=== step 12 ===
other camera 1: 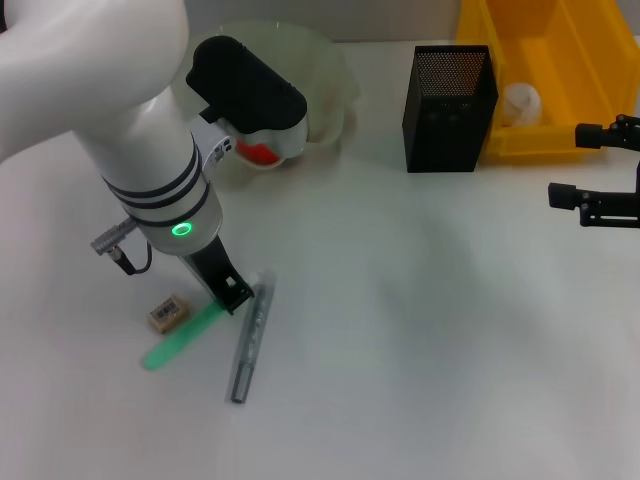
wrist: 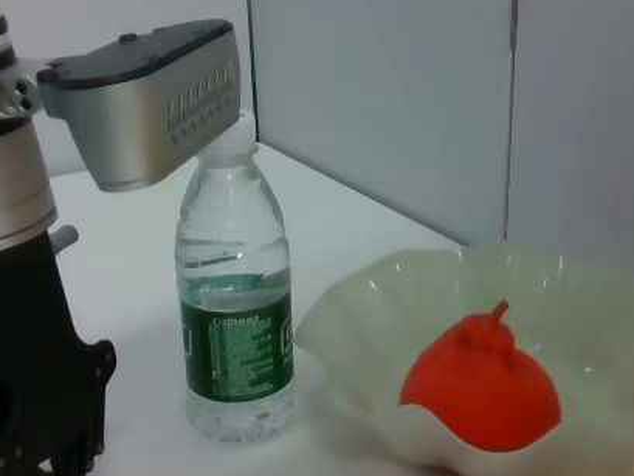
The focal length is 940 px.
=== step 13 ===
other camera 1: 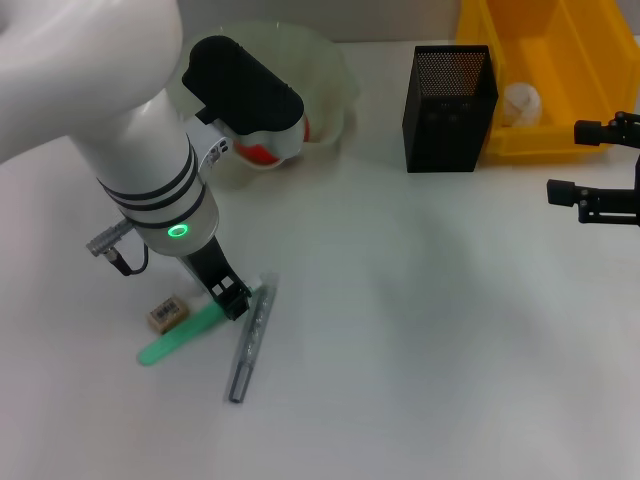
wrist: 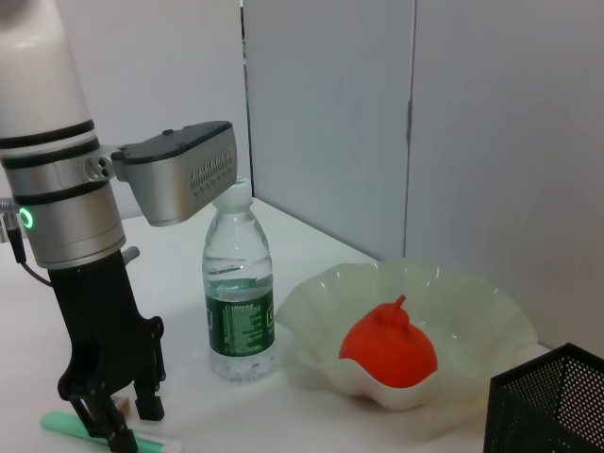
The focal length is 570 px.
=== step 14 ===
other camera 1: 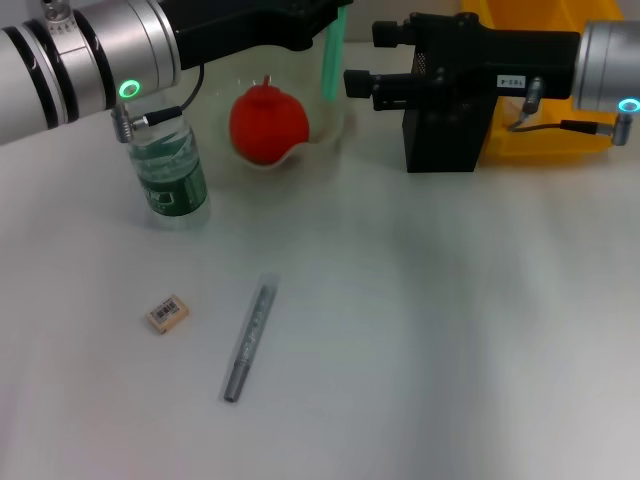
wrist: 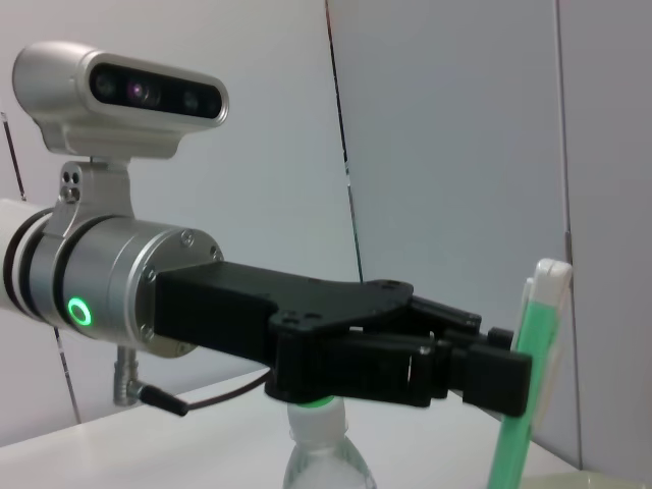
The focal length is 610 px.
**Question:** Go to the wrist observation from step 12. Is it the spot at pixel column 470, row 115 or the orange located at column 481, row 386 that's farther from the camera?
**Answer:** The spot at pixel column 470, row 115

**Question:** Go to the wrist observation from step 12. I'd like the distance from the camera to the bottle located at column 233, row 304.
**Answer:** Around 0.481 m

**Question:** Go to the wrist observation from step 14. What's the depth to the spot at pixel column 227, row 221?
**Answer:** Around 0.804 m

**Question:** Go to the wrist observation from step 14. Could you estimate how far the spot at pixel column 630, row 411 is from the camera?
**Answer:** Around 0.481 m

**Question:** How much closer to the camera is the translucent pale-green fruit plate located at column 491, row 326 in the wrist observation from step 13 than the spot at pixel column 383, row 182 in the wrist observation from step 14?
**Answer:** 0.242 m

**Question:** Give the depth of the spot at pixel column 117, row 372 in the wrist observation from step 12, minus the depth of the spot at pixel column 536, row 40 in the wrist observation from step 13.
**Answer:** 0.095 m

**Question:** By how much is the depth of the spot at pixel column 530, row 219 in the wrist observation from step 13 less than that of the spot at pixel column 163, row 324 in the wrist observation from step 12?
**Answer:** 0.108 m

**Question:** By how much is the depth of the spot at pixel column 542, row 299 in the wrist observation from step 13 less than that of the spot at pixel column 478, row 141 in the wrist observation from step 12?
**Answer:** 0.161 m

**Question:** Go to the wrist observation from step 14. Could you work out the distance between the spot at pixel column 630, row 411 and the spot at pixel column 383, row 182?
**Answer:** Around 0.392 m

